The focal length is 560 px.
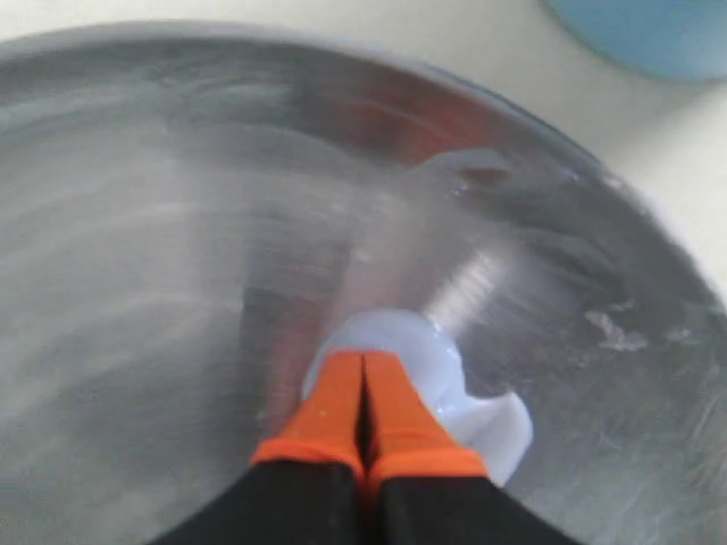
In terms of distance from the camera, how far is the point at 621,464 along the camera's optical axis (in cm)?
13.8

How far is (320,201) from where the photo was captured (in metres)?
0.128

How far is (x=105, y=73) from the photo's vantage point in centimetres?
11.6

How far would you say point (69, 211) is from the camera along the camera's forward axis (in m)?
0.121

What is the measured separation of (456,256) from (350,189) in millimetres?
30

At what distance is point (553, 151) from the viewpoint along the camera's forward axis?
0.130 meters

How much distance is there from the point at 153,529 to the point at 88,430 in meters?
0.027

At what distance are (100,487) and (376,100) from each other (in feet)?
0.346

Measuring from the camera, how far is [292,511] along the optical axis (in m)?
0.064

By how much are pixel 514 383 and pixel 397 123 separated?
0.068 m

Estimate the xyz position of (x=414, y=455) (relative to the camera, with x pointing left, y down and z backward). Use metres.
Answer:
(-0.007, 0.029, -0.079)

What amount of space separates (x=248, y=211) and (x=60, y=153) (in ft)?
0.131

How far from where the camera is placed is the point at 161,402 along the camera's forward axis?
0.126 m

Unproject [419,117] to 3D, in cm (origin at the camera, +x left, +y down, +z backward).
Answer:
(-1.3, -3.0, -12.8)

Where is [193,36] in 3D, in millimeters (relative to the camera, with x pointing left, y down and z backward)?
(35, -44, -117)

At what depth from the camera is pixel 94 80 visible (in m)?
0.116

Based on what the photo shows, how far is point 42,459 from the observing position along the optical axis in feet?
0.401

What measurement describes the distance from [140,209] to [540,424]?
0.346 ft
